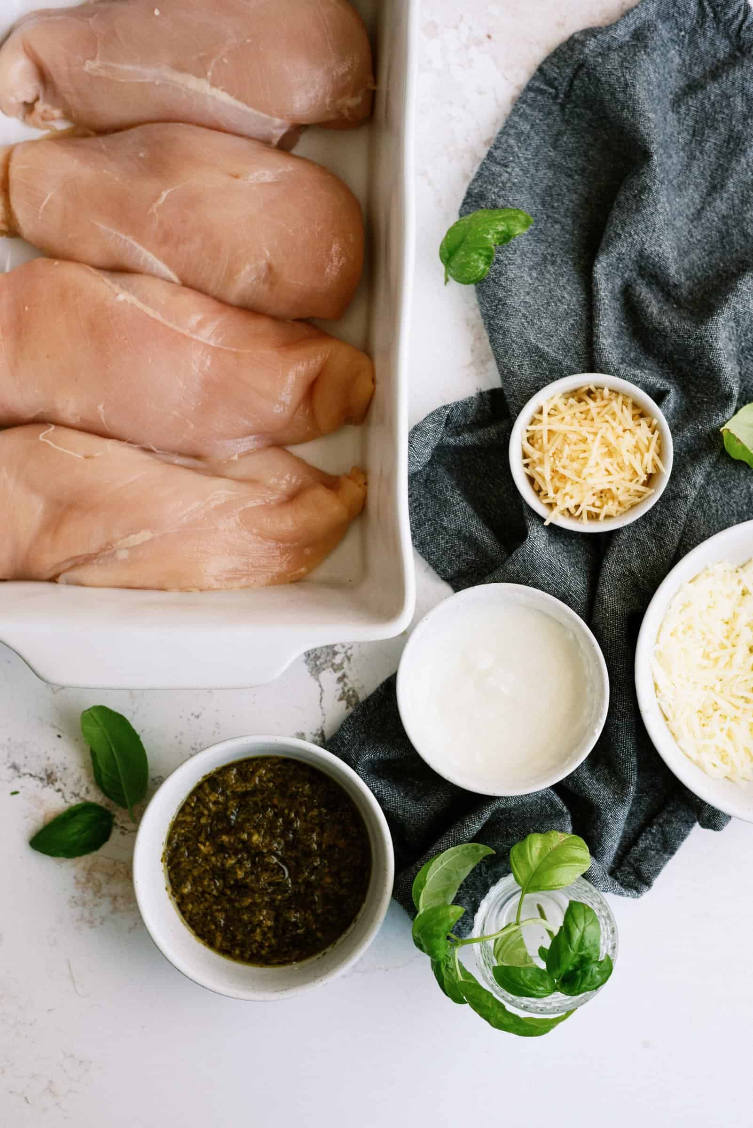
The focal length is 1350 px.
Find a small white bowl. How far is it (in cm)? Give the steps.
Pixel: (185, 937)
Opposite edges: (250, 737), (257, 998)
Size in the image = √((257 − 250)² + (998 − 737)²) = 261 px
Real size ≈ 11.2 cm
Distance from the camera = focal length × real size / size in the image = 1350 × 11.2 / 261 = 57.9 cm
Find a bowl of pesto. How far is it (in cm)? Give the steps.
Pixel: (264, 867)
Opposite edges: (223, 994), (302, 741)
Size in the image = √((302 − 223)² + (994 − 741)²) = 265 px
Real size ≈ 11.5 cm
Distance from the camera = focal length × real size / size in the image = 1350 × 11.5 / 265 = 58.6 cm
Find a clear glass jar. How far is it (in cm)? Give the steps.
Pixel: (537, 936)
Opposite edges: (479, 979), (598, 891)
Size in the image = √((598 − 479)² + (979 − 891)²) = 148 px
Real size ≈ 6.5 cm
Distance from the camera = focal length × real size / size in the image = 1350 × 6.5 / 148 = 59.3 cm
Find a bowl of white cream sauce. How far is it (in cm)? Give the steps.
Pixel: (503, 689)
Opposite edges: (446, 599), (559, 777)
Size in the image = √((559 − 446)² + (777 − 599)²) = 211 px
Real size ≈ 9.4 cm
Distance from the camera = focal length × real size / size in the image = 1350 × 9.4 / 211 = 60.1 cm
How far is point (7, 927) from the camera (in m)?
0.614
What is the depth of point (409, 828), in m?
0.608
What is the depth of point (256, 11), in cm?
59.2
